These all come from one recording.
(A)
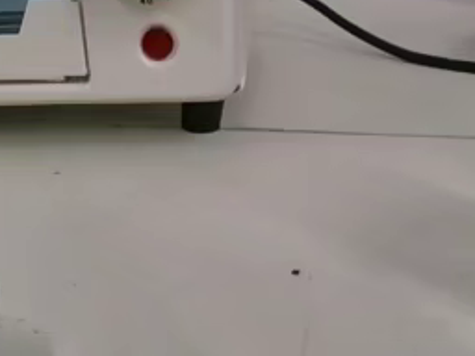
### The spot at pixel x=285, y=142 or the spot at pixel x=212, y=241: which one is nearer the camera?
The spot at pixel x=212, y=241.

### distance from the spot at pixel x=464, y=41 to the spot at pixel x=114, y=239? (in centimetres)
28.5 centimeters.

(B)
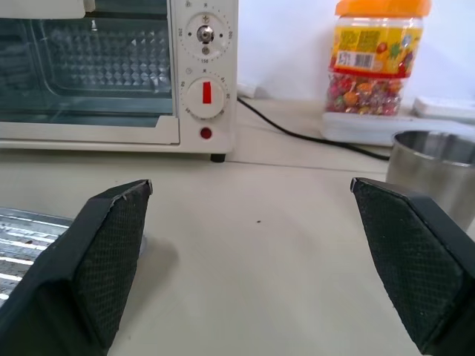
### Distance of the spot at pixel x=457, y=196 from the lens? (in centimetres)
17.1 centimeters.

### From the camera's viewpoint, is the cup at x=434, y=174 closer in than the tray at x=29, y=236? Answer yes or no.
Yes.

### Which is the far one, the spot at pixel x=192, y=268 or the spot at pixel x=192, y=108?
The spot at pixel x=192, y=108.

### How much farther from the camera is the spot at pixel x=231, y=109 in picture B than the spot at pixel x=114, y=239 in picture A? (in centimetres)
7.4 centimeters.

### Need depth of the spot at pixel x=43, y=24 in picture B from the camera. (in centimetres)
41.1 centimeters.

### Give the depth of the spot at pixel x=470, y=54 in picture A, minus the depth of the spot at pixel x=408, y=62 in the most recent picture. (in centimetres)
-7.2 centimeters.

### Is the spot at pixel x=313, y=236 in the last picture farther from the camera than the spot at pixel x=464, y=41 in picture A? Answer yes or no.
No.

